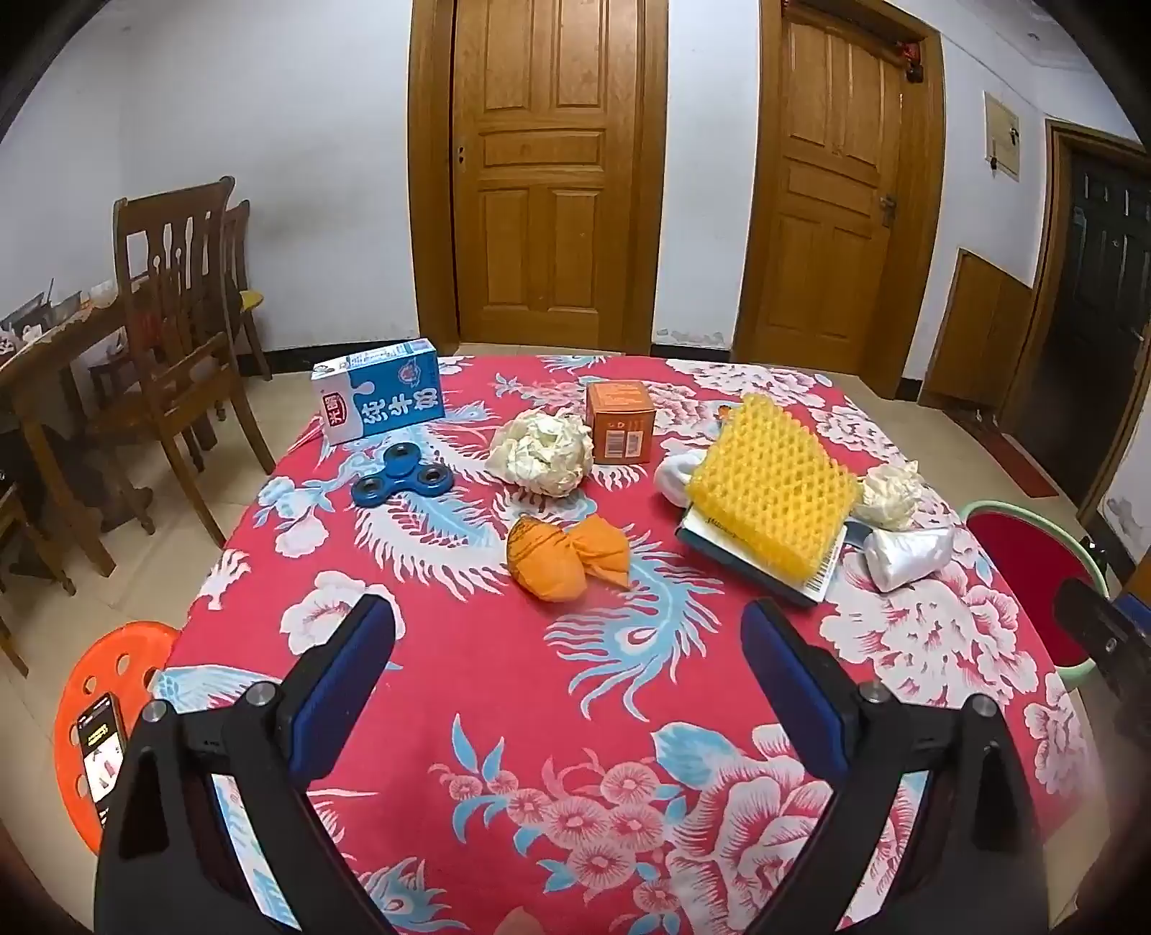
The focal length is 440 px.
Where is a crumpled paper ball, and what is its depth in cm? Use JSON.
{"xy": [540, 454], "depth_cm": 26.8}
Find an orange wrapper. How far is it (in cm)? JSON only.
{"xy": [565, 558], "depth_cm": 21.8}
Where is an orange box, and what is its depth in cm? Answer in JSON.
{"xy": [621, 430], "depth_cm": 30.4}
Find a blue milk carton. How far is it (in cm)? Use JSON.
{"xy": [378, 400], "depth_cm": 34.1}
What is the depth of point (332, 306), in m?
1.692
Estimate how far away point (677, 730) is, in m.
0.164
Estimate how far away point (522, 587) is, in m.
0.230
